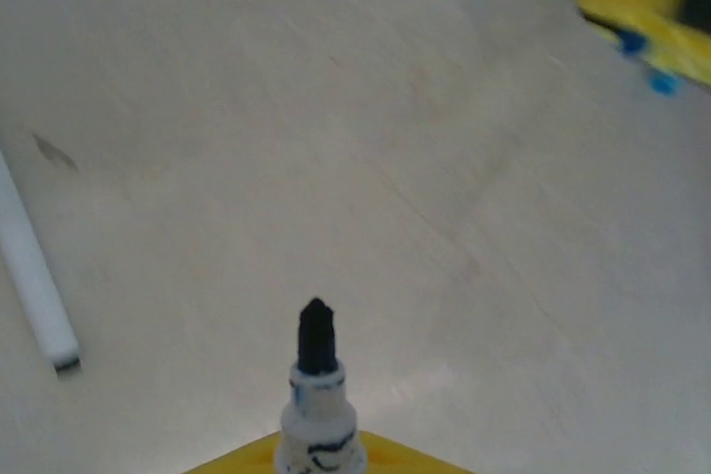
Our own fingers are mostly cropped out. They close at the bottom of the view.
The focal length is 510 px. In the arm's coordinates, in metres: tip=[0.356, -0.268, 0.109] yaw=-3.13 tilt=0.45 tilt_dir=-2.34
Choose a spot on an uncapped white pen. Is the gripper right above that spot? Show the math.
Uncapped white pen: at (13, 231)
Going straight down, the gripper lands at: (239, 335)
Gap right in the picture ≈ -0.065 m
Gap up in the picture ≈ 0.038 m
Picture right, in the arm's axes = (cos(yaw), sin(yaw)) = (cos(-3.13), sin(-3.13)) = (-1.000, -0.012)
Picture up, in the arm's axes = (-sin(yaw), cos(yaw)) = (0.012, -1.000)
Move = gap right × picture right + gap up × picture up = -0.065 × (-1.000, -0.012) + 0.038 × (0.012, -1.000) = (0.065, -0.037) m
Target = tip + move = (0.356, -0.268) + (0.065, -0.037) = (0.421, -0.305) m
Distance to move = √(0.065² + (-0.037)²) = 0.075 m
Lined up (within 0.02 m)? 0.075 ≥ 0.02, so no
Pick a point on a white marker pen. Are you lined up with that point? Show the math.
White marker pen: at (322, 408)
Going straight down, the gripper lands at: (239, 335)
Gap right in the picture ≈ -0.013 m (measured in the arm's xy plane; from this camera angle, the point appears right of the landing spot)
Gap up in the picture ≈ 0.026 m (measured in the arm's xy plane; from this camera angle, the point appears below the landing spot)
Picture right, in the arm's axes = (cos(yaw), sin(yaw)) = (cos(-3.13), sin(-3.13)) = (-1.000, -0.012)
Picture up, in the arm's axes = (-sin(yaw), cos(yaw)) = (0.012, -1.000)
Move = gap right × picture right + gap up × picture up = -0.013 × (-1.000, -0.012) + 0.026 × (0.012, -1.000) = (0.013, -0.026) m
Target = tip + move = (0.356, -0.268) + (0.013, -0.026) = (0.369, -0.294) m
Distance to move = √(0.013² + (-0.026)²) = 0.029 m
Lined up (within 0.02 m)? 0.029 ≥ 0.02, so no
